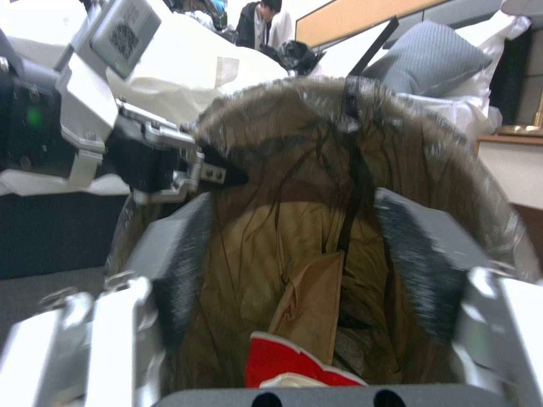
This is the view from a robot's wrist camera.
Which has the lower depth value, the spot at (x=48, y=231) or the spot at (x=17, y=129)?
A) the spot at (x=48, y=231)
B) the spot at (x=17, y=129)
B
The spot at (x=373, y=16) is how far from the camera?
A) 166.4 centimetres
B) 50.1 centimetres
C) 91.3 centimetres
A
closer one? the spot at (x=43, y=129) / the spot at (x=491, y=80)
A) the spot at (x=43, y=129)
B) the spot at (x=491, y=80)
A
